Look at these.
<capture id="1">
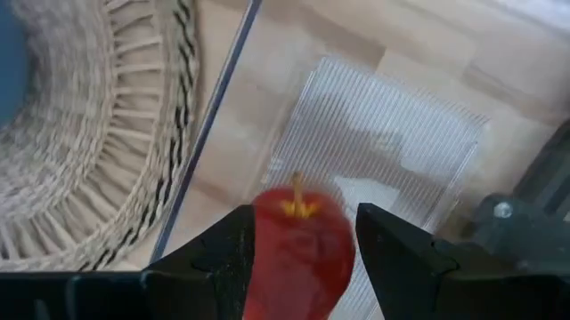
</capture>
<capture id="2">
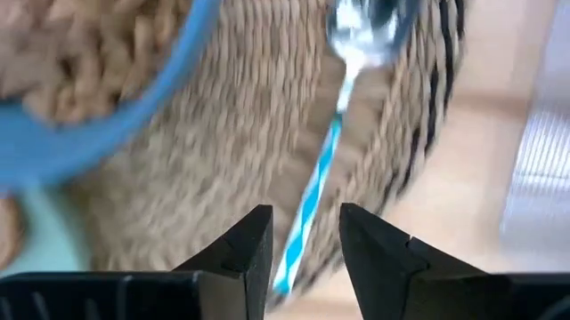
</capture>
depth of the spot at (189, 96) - 144 mm
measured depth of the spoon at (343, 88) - 142 mm
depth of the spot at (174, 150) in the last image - 151 mm
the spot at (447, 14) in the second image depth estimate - 130 mm
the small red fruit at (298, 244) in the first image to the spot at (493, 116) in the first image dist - 148 mm
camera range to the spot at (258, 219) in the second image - 88 mm
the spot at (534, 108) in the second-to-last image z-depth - 176 mm
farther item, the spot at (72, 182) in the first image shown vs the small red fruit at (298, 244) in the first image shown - The spot at (72, 182) in the first image shown
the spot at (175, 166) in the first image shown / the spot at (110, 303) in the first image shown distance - 184 mm
